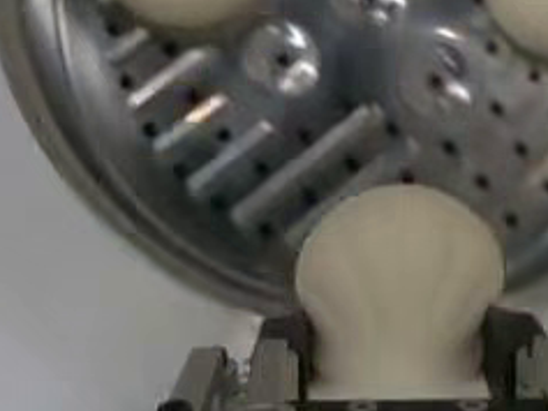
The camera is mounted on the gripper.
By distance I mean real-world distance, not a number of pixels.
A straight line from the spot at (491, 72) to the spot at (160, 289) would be 25.6 cm long.
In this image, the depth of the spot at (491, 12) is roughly 34.3 cm.
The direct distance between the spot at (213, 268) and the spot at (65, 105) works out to 9.1 cm.
